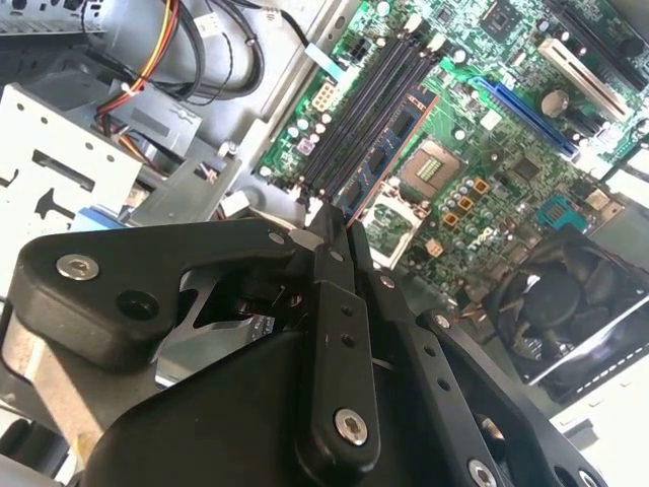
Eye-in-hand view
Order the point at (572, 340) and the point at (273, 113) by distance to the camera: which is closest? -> The point at (572, 340).
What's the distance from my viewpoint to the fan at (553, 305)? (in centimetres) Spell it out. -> Twenty-seven centimetres.
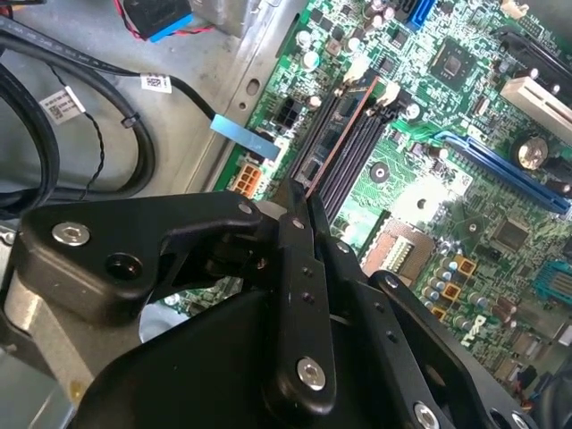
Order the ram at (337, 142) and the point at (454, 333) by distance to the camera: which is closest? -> The ram at (337, 142).
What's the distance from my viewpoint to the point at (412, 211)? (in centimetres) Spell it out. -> Twenty-one centimetres.
